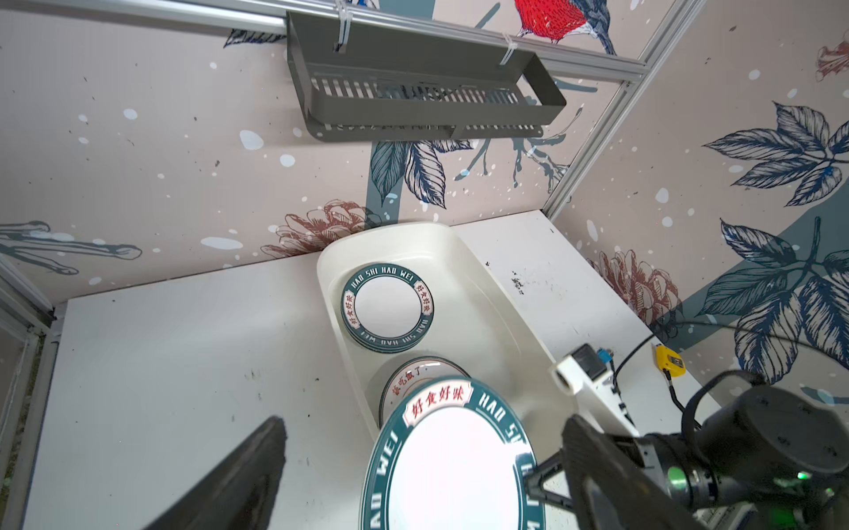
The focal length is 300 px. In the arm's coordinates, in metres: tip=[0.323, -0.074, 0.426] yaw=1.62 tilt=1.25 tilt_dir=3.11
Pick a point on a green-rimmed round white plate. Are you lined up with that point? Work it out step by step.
Green-rimmed round white plate: at (452, 457)
Spot straight below the gripper: (370, 504)
Gap right in the image ≈ 0.072 m
Gap up in the image ≈ 0.037 m
Image right, in the arm's axes = (cos(yaw), sin(yaw)) = (cos(1.62), sin(1.62)) = (-0.049, 0.999)
Image up, in the arm's axes = (-sin(yaw), cos(yaw)) = (-0.999, -0.049)
Move = gap right × image right + gap up × image up = 0.072 × (-0.049, 0.999) + 0.037 × (-0.999, -0.049) = (-0.040, 0.070) m
Goal = tip + move = (0.323, -0.074) + (-0.040, 0.070) = (0.283, -0.004) m
Distance to move = √((-0.040)² + 0.070²) = 0.081 m
Lined up (within 0.02 m)? 0.081 ≥ 0.02, so no
